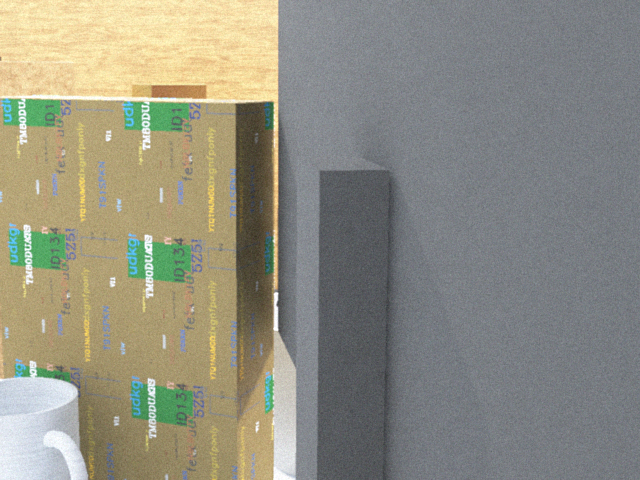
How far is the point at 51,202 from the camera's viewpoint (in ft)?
2.254

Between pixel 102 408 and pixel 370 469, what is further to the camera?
pixel 102 408

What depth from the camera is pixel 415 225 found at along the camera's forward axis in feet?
1.047

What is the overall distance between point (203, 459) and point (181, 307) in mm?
106

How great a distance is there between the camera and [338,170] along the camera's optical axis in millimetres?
343

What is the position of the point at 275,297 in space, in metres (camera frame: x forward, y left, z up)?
(0.880, 0.040, -0.052)

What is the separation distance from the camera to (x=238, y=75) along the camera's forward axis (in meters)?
4.214

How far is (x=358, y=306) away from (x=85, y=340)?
389mm

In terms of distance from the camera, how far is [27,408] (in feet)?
2.271

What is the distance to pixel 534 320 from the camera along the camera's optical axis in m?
0.220

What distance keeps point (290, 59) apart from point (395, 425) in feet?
1.015

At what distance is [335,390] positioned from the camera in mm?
357

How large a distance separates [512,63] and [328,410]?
170 millimetres

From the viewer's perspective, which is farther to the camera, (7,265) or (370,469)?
(7,265)

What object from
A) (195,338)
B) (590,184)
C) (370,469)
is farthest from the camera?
(195,338)

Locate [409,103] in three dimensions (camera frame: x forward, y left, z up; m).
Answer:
(0.323, -0.030, 0.045)

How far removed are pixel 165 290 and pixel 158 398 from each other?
0.078 metres

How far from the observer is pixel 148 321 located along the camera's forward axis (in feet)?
2.202

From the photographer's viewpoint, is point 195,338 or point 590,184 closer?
point 590,184

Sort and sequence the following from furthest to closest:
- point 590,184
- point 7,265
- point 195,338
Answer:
point 7,265, point 195,338, point 590,184

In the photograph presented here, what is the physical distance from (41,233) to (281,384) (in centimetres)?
21.6

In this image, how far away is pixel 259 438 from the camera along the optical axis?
0.692 m

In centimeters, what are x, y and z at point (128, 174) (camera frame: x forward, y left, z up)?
(65.9, 12.9, 4.4)
